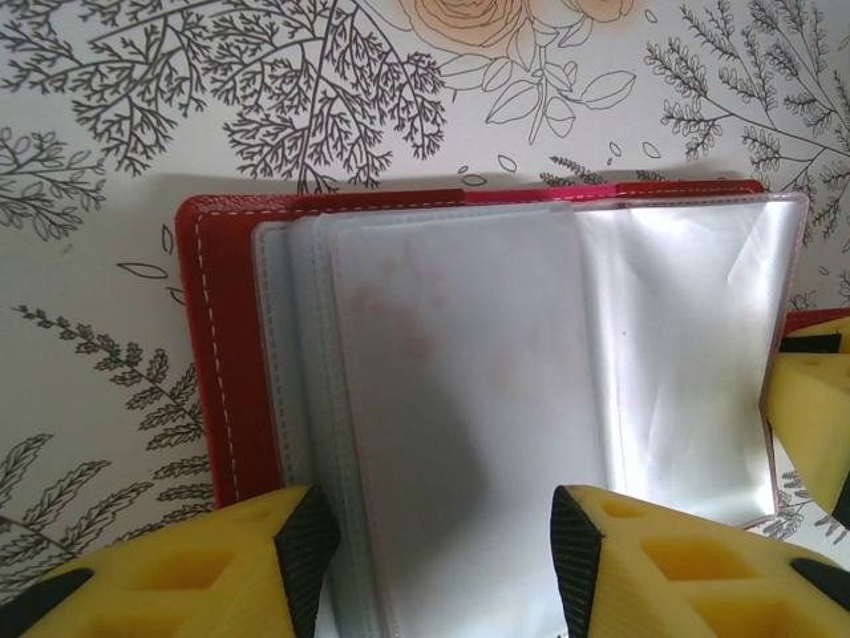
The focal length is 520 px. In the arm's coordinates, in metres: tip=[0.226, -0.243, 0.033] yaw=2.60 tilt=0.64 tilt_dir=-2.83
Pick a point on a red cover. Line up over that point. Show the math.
Red cover: pixel (217, 225)
Where the gripper would land: (421, 497)
Error right in the picture ~ -0.037 m
Error up in the picture ~ 0.051 m
Picture right, in the arm's axes = (cos(yaw), sin(yaw)) = (cos(2.60), sin(2.60)) = (-0.857, 0.516)
Picture up, in the arm's axes = (-sin(yaw), cos(yaw)) = (-0.516, -0.857)
Move = error right * picture right + error up * picture up = -0.037 * (-0.857, 0.516) + 0.051 * (-0.516, -0.857) = (0.005, -0.063) m
Target = tip + move = (0.226, -0.243) + (0.005, -0.063) = (0.231, -0.306) m
Length of the move = sqrt(0.005**2 + (-0.063)**2) = 0.063 m
Lined up before the move (within 0.02 m)? 0.063 >= 0.02, so no
